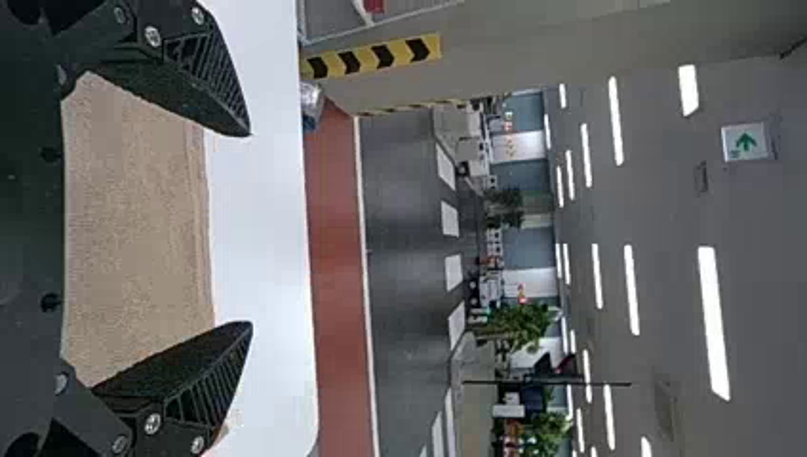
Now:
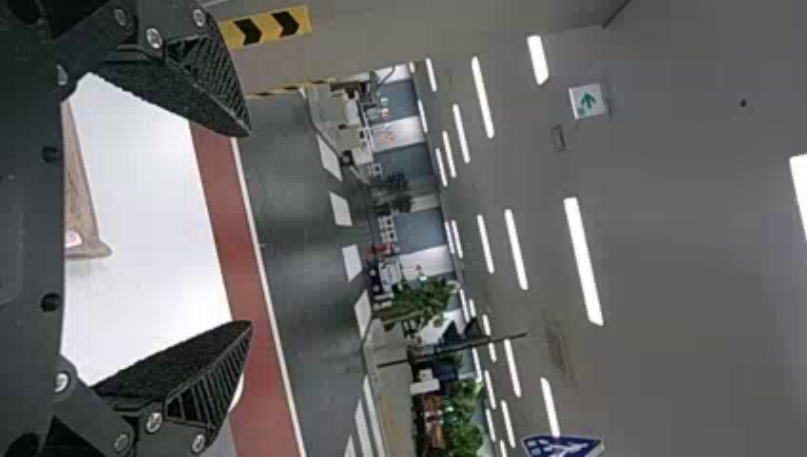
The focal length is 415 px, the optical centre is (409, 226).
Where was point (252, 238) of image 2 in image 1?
[360, 241]
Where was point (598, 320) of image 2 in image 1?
[723, 394]
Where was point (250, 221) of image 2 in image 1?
[361, 224]
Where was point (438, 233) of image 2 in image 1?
[547, 254]
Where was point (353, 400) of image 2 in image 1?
[432, 412]
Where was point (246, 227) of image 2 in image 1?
[356, 229]
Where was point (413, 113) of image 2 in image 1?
[538, 128]
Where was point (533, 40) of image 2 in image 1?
[685, 70]
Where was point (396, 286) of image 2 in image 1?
[495, 303]
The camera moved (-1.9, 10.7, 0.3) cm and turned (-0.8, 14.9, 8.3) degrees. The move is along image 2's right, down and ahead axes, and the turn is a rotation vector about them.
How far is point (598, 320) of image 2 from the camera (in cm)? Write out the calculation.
Match in image 1: (723, 394)
Lens distortion: small
Corrected for the turn = (723, 394) rotated by (0.8, -14.9, -8.3) degrees = (594, 331)
Disparity in y = 331 - 320 = 11 px
Pixels from centre = 331 - 226 = 105 px
Depth = (focal length * move down - pixels from centre * move ahead) / disparity = (415 * 10.7 - 105 * 0.3) / 11 = (4440.5 - 31.5) / 11 = 4409 / 11 = 400.8 cm
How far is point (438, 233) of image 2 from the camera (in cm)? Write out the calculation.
Match in image 1: (547, 254)
Lens distortion: small
Corrected for the turn = (547, 254) rotated by (0.8, -14.9, -8.3) degrees = (437, 235)
Disparity in y = 235 - 233 = 2 px, too small to triangulate
Depth ~ 1121.2 cm
